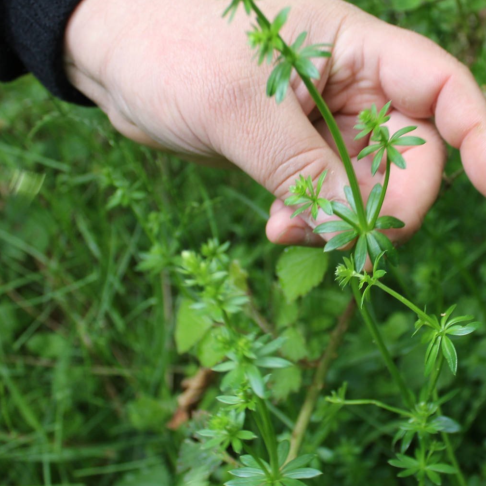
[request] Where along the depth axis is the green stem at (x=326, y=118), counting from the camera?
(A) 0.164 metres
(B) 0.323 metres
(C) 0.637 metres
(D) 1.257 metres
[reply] (B) 0.323 metres
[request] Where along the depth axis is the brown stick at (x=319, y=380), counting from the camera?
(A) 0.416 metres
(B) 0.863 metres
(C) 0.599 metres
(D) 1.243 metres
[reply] (A) 0.416 metres
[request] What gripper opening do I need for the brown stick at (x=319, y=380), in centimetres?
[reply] 0.5 centimetres.
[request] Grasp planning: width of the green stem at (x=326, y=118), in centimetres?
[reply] 0.3 centimetres.
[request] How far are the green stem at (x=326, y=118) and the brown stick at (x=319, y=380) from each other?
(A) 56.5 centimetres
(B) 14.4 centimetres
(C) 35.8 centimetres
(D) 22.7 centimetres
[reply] (B) 14.4 centimetres
